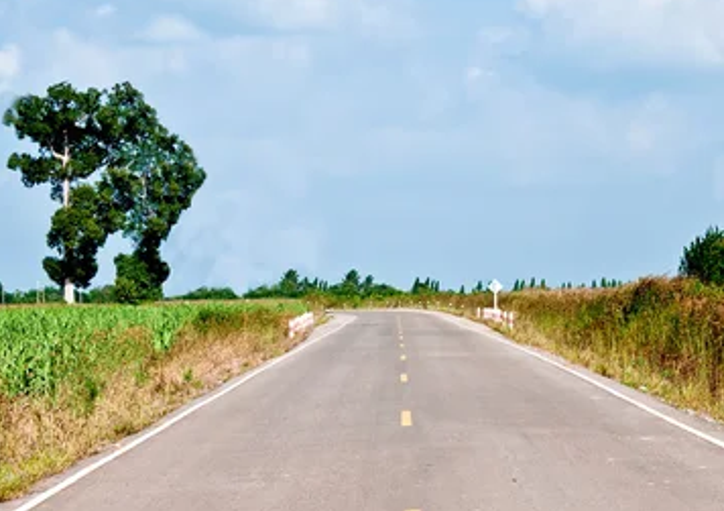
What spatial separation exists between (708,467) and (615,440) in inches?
82.3

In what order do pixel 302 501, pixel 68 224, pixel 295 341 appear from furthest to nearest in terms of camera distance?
pixel 68 224 > pixel 295 341 > pixel 302 501

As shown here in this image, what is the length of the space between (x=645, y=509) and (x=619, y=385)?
12.7 m

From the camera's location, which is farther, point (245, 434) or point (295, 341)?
point (295, 341)

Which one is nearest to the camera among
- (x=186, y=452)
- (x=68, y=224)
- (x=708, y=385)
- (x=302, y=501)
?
(x=302, y=501)

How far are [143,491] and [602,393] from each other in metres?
10.9

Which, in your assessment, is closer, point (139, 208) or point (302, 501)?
point (302, 501)

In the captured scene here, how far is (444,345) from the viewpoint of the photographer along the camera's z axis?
36.7 m

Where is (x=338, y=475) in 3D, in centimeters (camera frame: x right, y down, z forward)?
(-25, 230, 1114)

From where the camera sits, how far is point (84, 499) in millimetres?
10375

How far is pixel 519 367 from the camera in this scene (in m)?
26.2

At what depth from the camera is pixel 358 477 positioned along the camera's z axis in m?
11.0

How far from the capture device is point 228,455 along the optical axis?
12.9 meters

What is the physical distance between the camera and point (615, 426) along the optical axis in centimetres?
1467

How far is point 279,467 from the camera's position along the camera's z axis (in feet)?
38.8

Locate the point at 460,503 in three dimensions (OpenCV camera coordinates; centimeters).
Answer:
(88, 222, 943)

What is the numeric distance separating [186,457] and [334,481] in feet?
9.22

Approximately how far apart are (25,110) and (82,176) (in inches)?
225

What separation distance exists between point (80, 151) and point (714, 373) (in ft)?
212

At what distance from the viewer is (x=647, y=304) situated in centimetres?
2916

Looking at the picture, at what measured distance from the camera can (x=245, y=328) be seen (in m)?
37.9

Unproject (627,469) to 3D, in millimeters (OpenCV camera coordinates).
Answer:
(2815, 2266, 11109)

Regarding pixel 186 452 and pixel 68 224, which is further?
pixel 68 224
